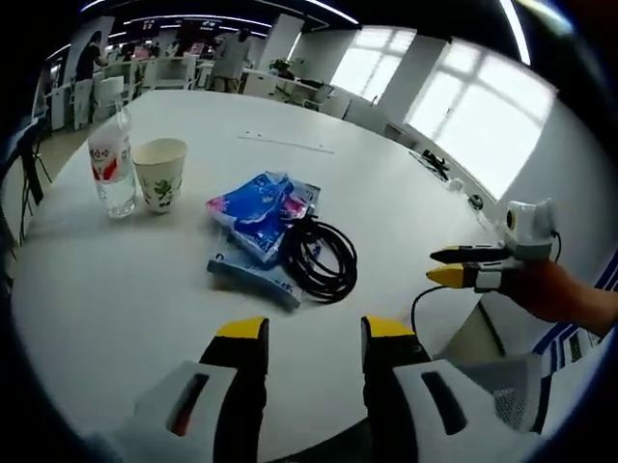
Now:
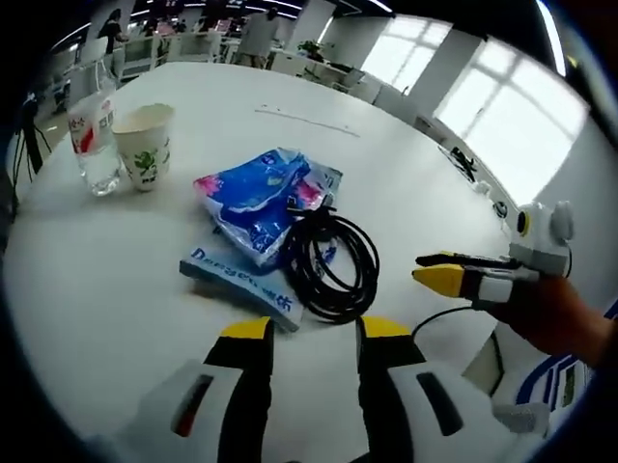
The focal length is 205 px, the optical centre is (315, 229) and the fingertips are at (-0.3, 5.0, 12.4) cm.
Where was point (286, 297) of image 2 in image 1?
[288, 284]
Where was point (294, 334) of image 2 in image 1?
[296, 310]
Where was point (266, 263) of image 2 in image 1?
[269, 260]
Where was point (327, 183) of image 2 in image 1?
[308, 197]
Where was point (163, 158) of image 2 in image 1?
[177, 185]
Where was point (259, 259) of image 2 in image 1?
[264, 258]
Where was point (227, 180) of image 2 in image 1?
[231, 200]
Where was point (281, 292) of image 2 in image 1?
[284, 280]
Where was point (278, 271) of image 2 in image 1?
[279, 265]
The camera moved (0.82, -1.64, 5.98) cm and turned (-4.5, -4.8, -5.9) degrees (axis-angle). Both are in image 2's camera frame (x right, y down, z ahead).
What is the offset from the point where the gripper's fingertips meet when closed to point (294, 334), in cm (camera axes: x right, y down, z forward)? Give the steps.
Match in image 1: (296, 310)
Lens distortion: too large to triangulate
Depth by eye ≈ 15.7 cm
Right of the camera ≈ -1.8 cm
Down from the camera ≈ 8.9 cm
From the fingertips = (right, down, depth) - fingertips = (-1.8, 8.9, 15.7) - (-0.3, 5.0, 12.4) = (-1.5, 3.9, 3.3) cm
If I closed now, would that point be between the fingertips? no
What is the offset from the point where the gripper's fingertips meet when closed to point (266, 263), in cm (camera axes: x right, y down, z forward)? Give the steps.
Match in image 1: (269, 260)
Lens distortion: small
Corrected for the turn = (269, 260) rotated by (4.5, 4.8, 5.9) degrees = (285, 239)
Disparity in y = 239 - 263 = -24 px
Pixels from centre = 239 - 229 = 10 px
Depth = (focal length * move down - pixels from centre * move ahead) / disparity = (205 * (-1.64) - 10 * 5.98) / (-24) = (-336.2 - 59.8) / (-24) = -396 / (-24) = 16.5 cm
Right of the camera ≈ -4.1 cm
Down from the camera ≈ 2.8 cm
From the fingertips = (right, down, depth) - fingertips = (-4.1, 2.8, 16.5) - (-0.3, 5.0, 12.4) = (-3.8, -2.2, 4.1) cm
If I closed now, would that point be between the fingertips? no
